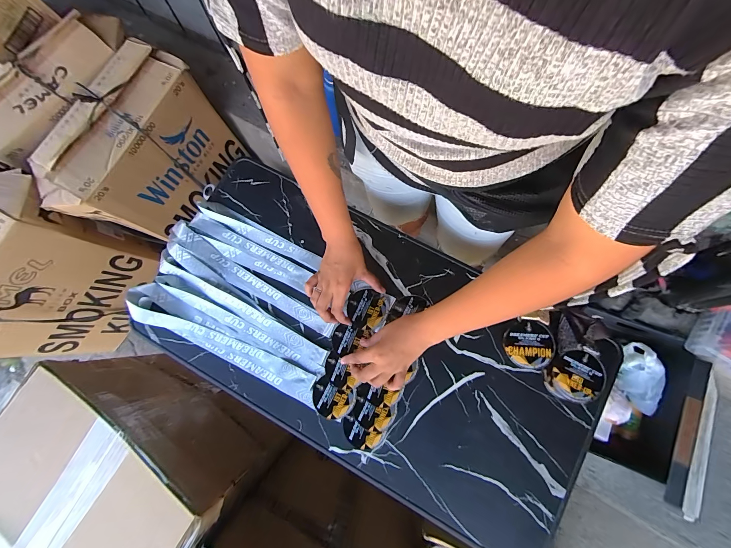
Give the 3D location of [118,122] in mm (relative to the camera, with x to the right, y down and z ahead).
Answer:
(-663, -407, 825)

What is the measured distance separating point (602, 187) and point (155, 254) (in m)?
1.383

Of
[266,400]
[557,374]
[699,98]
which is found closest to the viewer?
[699,98]

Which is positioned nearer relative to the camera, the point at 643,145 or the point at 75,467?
the point at 643,145

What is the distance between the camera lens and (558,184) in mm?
350

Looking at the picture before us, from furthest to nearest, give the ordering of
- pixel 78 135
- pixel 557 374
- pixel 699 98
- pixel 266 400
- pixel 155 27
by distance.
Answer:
pixel 155 27, pixel 78 135, pixel 266 400, pixel 557 374, pixel 699 98

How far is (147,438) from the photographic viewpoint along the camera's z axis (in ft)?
1.627

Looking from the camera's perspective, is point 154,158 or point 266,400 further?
point 154,158

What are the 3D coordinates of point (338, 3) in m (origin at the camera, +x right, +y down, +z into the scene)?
(-0.015, -0.148, 0.168)

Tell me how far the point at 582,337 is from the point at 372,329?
1.095ft

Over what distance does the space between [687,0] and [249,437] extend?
2.662 ft

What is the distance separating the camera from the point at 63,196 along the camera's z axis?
31.49 inches

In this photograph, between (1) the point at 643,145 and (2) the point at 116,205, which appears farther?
(2) the point at 116,205

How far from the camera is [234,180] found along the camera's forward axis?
24.11 inches

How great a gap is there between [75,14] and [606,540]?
7.395 feet

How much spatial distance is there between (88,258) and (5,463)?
70.3 centimetres

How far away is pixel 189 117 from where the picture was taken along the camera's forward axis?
0.938m

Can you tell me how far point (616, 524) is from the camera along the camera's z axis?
100.6 cm

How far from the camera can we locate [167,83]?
85.2 centimetres

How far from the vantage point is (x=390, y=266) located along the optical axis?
0.563m

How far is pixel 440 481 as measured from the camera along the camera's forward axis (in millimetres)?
486

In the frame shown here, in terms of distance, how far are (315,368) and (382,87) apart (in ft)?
1.458

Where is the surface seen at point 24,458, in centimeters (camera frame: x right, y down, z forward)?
(-53.2, 28.8, 48.0)
